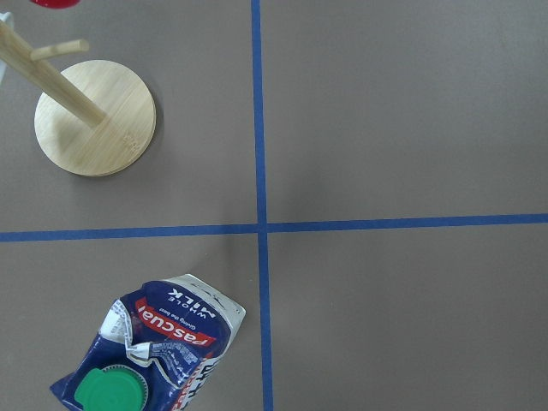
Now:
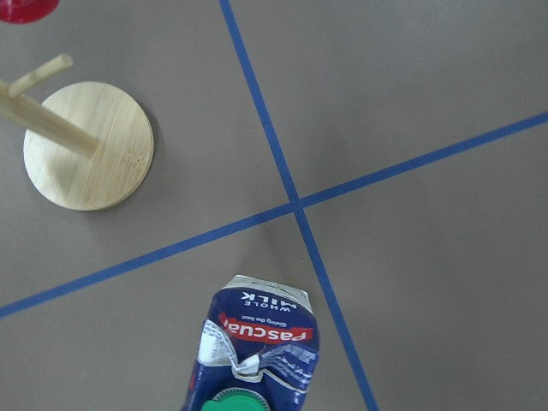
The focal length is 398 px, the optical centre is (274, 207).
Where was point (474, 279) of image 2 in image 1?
[402, 347]
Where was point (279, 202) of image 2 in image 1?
[248, 220]
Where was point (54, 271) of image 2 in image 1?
[28, 218]
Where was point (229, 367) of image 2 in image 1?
[123, 346]
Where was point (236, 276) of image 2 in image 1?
[187, 274]
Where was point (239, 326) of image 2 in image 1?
[152, 316]
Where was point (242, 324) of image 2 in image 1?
[156, 315]
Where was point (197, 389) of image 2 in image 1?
[89, 355]
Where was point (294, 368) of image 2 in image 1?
[177, 365]
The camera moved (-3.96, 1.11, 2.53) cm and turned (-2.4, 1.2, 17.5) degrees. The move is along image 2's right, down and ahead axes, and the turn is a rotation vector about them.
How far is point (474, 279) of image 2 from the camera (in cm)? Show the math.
In image 1: (402, 347)
Lens distortion: small
Without the rotation = (402, 347) rotated by (2.4, -1.2, -17.5) degrees = (424, 285)
Parallax in x = 424 - 474 = -50 px
Pixels from centre = 424 - 274 = 150 px
Depth = (focal length * move right - pixels from centre * move ahead) / parallax = (398 * (-3.96) - 150 * 2.53) / (-50) = (-1576.08 - 379.5) / (-50) = -1955.58 / (-50) = 39.1 cm
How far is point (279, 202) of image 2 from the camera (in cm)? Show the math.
In image 1: (248, 220)
Lens distortion: small
Without the rotation = (248, 220) rotated by (2.4, -1.2, -17.5) degrees = (242, 212)
Parallax in x = 242 - 279 = -37 px
Pixels from centre = 242 - 274 = -32 px
Depth = (focal length * move right - pixels from centre * move ahead) / parallax = (398 * (-3.96) - (-32) * 2.53) / (-37) = (-1576.08 - (-80.96)) / (-37) = -1495.12 / (-37) = 40.4 cm
